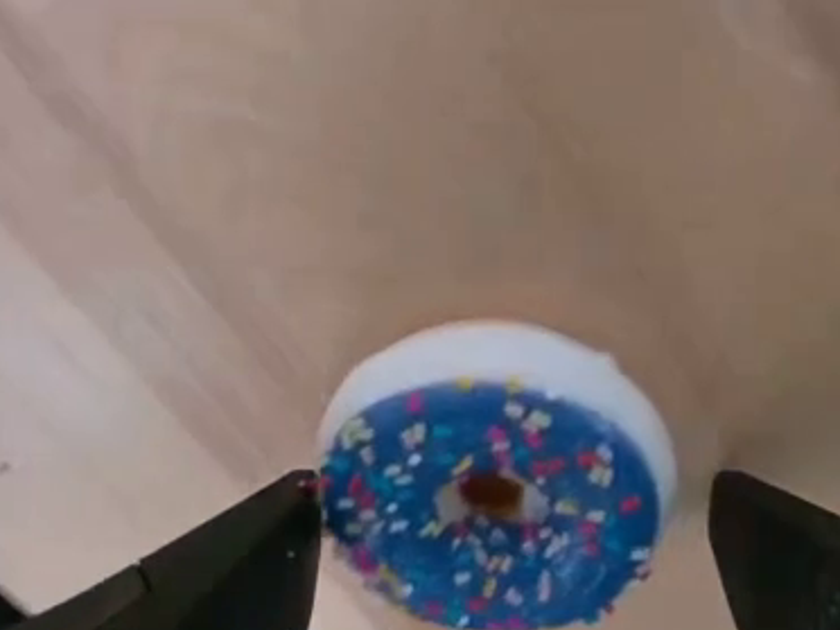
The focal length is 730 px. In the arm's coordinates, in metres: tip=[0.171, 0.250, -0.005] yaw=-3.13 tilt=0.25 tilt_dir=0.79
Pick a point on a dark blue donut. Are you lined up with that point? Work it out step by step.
Dark blue donut: at (488, 574)
Spot straight below the gripper: (535, 508)
Offset right in the image ≈ -0.005 m
Offset up in the image ≈ -0.005 m
Image right, in the arm's axes = (cos(yaw), sin(yaw)) = (cos(-3.13), sin(-3.13)) = (-1.000, -0.012)
Image up, in the arm's axes = (-sin(yaw), cos(yaw)) = (0.012, -1.000)
Move = offset right × image right + offset up × image up = -0.005 × (-1.000, -0.012) + (-0.005) × (0.012, -1.000) = (0.005, 0.005) m
New position = tip + move = (0.171, 0.250) + (0.005, 0.005) = (0.176, 0.255) m
Distance to move = √(0.005² + 0.005²) = 0.007 m
Lined up (within 0.02 m)? 0.007 < 0.02, so yes
